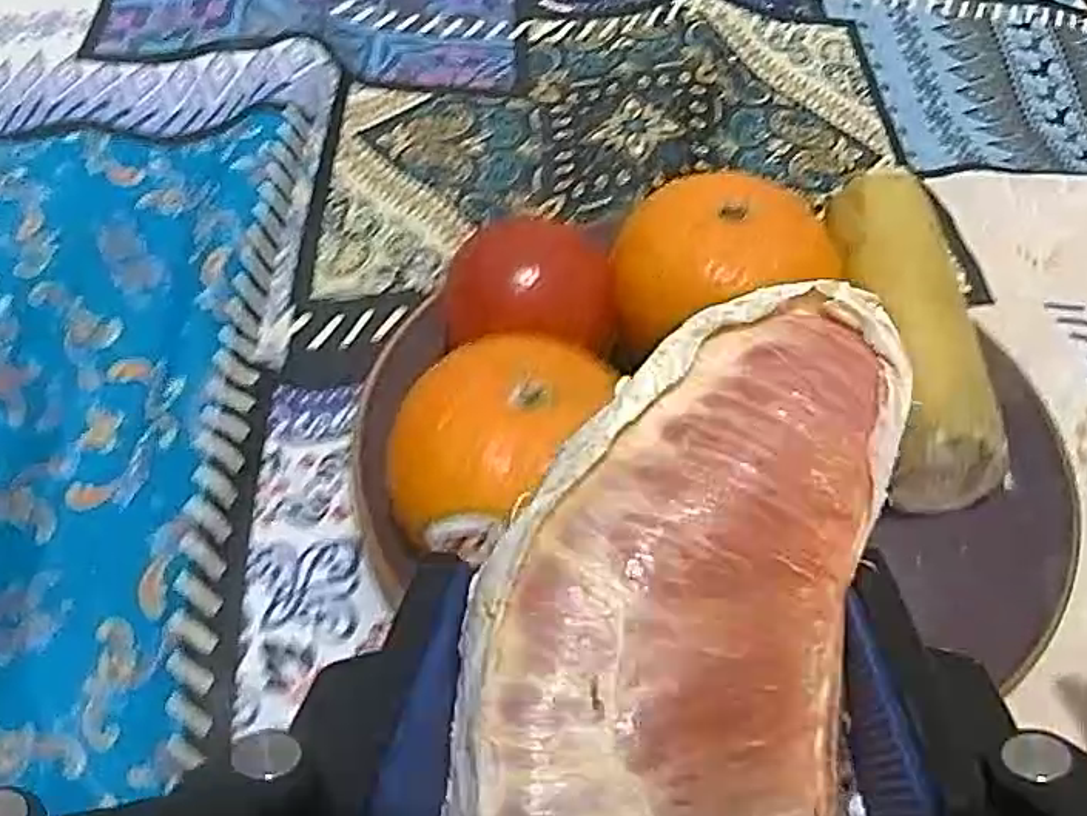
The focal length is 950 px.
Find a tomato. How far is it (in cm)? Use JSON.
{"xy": [532, 281], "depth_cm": 24.0}
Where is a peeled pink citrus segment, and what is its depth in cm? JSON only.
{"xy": [686, 699], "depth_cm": 9.2}
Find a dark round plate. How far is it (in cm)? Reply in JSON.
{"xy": [1009, 557], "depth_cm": 22.9}
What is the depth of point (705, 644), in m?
0.10
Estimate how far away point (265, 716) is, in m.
0.18
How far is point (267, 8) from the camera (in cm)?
34.1
